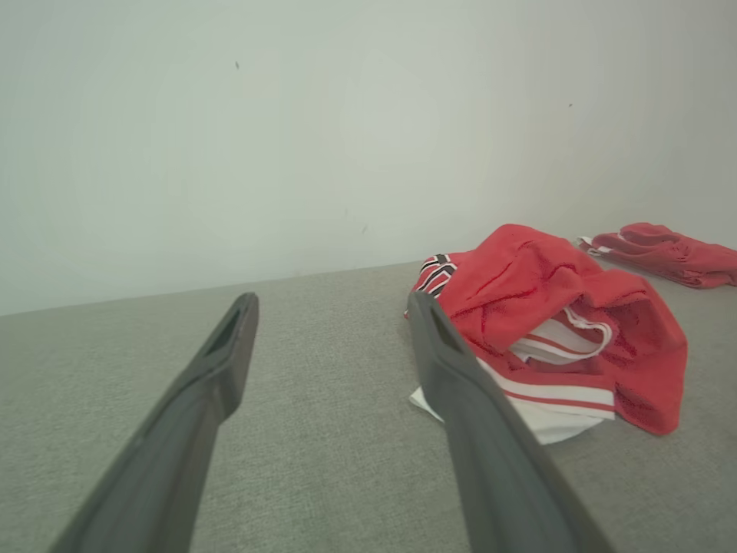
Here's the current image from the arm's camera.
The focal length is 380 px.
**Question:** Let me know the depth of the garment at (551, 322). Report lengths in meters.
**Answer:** Estimated at 0.25 meters.

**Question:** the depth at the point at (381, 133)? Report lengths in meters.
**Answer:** 0.60 meters.

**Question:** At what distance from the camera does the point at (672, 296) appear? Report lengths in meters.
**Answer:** Roughly 0.45 meters.

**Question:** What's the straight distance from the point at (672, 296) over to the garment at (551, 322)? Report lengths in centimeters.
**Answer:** It comes to 31 centimeters.

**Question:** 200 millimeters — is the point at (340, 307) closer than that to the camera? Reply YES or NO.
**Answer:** NO

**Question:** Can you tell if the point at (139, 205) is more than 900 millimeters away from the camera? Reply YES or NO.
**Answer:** NO

